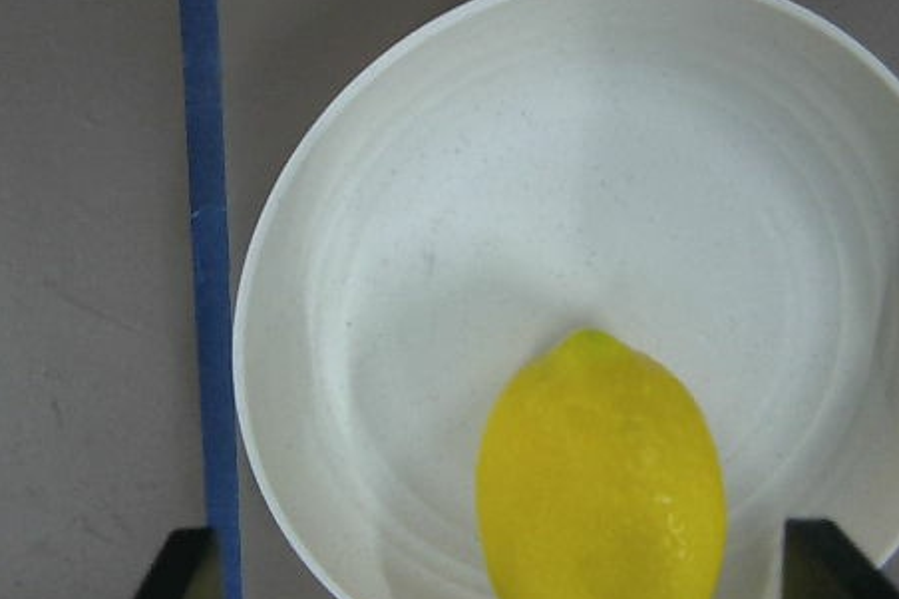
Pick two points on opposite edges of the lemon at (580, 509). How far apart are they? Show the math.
Physical size ≈ 6.3 cm
Opposite edges: (478, 535), (721, 474)
Size in the image = sqrt((721 - 478)^2 + (535 - 474)^2) = 251 px
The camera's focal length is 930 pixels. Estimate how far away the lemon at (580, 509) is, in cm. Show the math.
Depth = focal length * physical size / size in the image = 930 * 6.3 / 251 = 23.3 cm
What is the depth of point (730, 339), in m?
0.266
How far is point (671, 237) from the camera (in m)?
0.259
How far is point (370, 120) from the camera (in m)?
0.237
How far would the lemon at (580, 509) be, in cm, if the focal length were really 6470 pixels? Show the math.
Depth = focal length * physical size / size in the image = 6470 * 6.3 / 251 = 162.4 cm
